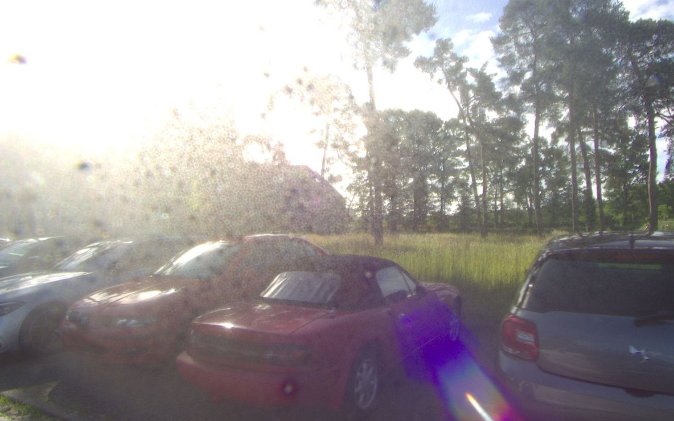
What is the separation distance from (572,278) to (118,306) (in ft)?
14.2

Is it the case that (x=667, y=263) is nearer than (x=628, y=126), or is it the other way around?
(x=667, y=263)

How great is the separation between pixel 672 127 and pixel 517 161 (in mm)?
15448

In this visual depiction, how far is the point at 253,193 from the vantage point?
1711cm

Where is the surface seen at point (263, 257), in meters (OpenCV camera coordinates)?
(-1.09, 0.67, 6.54)

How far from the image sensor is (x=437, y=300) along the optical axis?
480cm

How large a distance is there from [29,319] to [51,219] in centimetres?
6060

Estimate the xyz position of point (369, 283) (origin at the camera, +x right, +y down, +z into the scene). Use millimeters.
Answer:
(301, 648, 3992)

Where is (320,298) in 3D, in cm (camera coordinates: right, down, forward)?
(-19, 98, 502)

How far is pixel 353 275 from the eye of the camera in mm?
3987

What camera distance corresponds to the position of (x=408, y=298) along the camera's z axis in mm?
4658

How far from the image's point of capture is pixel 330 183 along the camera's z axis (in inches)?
2293

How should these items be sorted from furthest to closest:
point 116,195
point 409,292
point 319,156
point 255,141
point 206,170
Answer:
point 319,156
point 116,195
point 255,141
point 206,170
point 409,292

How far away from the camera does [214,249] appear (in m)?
6.20

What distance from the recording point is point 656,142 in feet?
123

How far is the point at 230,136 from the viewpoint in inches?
608

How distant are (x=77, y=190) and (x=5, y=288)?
29.9 meters

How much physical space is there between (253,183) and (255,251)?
1102cm

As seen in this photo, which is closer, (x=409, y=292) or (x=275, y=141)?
(x=409, y=292)

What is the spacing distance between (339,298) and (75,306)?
296 cm

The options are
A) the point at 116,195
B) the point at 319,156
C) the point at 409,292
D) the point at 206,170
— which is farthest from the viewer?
the point at 319,156

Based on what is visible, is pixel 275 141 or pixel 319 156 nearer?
pixel 275 141

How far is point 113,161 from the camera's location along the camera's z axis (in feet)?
42.0
